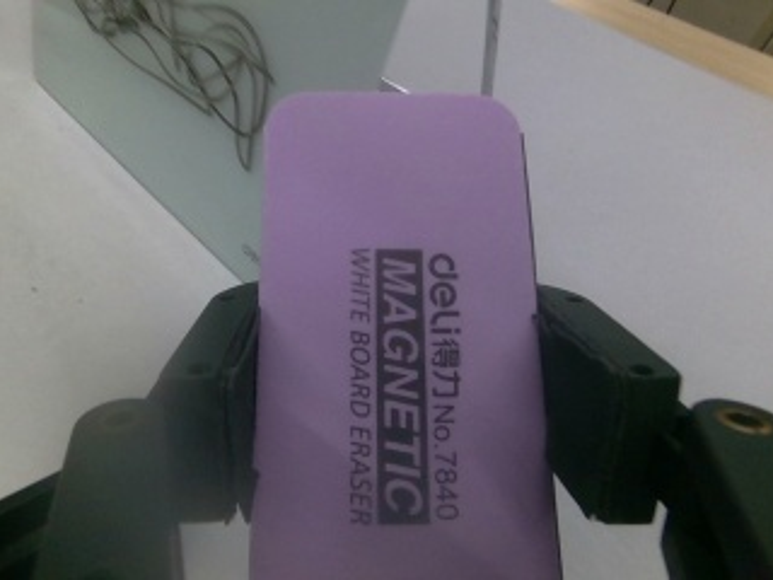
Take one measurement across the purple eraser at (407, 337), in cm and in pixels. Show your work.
Real span ≈ 4.4 cm
Edges: (262, 337), (535, 337)
Span in pixels = 535 - 262 = 273 px
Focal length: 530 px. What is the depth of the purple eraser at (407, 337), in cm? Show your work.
Distance from the camera = focal length * real span / span in pixels = 530 * 4.4 / 273 = 8.5 cm
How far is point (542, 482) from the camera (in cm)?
8.0
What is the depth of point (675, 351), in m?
0.196
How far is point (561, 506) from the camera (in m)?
0.161
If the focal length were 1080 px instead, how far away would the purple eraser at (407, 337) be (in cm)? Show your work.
Distance from the camera = focal length * real span / span in pixels = 1080 * 4.4 / 273 = 17.4 cm
